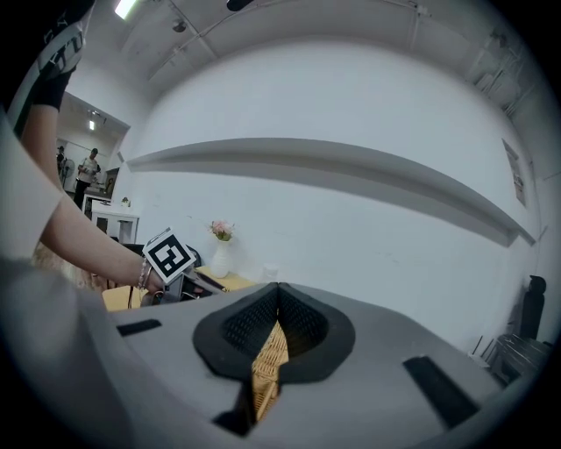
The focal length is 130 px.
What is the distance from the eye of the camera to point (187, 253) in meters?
0.190

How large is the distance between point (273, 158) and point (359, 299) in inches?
35.09

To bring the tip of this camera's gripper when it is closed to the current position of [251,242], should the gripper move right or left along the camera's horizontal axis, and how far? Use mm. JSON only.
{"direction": "left", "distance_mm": 159}

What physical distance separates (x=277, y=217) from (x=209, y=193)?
52.7 cm

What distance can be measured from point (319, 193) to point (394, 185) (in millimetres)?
408

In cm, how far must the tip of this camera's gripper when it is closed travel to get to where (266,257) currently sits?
59.6

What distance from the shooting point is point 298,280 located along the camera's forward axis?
0.625 m

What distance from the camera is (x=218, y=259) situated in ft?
2.046

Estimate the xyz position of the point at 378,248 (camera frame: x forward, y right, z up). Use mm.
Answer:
(542, 464, -130)

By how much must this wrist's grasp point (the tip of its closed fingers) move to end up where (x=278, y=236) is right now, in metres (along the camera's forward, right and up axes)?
(0.570, -0.008, -0.024)

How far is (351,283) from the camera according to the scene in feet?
1.827

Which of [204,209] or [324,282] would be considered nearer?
[324,282]

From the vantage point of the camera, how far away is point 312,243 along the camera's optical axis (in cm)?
62.8

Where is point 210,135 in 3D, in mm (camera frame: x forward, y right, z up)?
(680, -438, 536)

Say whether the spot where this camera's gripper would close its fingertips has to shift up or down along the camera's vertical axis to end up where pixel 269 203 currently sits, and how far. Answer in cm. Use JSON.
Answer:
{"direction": "up", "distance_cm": 15.3}

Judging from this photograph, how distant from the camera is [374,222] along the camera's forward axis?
1.838ft

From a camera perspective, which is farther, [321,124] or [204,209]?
[204,209]

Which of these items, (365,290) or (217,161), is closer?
(365,290)

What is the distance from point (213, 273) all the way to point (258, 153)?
726 millimetres

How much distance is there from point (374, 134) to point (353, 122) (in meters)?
0.109

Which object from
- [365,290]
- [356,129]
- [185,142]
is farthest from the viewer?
[185,142]

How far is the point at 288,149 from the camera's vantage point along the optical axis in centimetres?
63.6

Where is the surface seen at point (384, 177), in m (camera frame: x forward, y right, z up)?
(0.563, 0.535, 0.227)

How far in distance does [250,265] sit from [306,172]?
0.591 metres

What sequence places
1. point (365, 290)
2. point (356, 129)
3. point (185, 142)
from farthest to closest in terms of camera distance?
point (185, 142)
point (365, 290)
point (356, 129)

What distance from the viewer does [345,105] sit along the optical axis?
0.484 m

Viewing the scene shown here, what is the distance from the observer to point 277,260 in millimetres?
663
